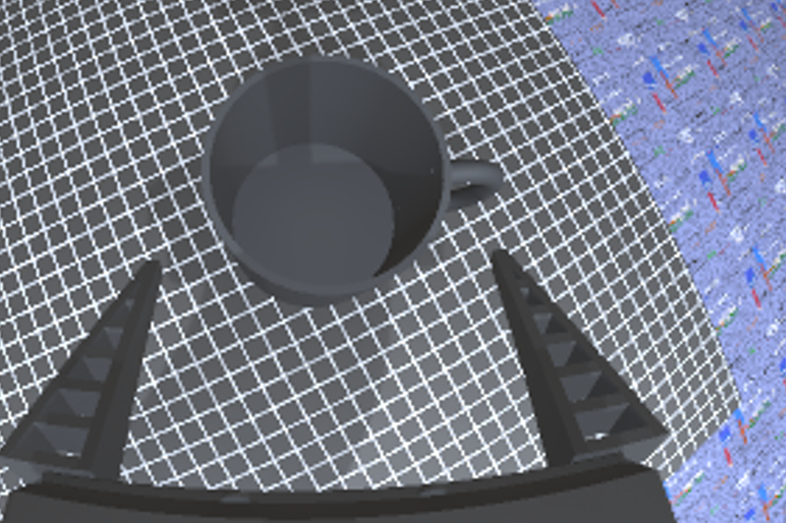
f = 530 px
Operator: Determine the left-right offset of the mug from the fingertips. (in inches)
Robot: 0.2 in right
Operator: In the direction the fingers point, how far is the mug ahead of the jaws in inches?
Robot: ~4.7 in
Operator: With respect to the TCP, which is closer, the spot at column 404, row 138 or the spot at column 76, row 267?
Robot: The spot at column 404, row 138
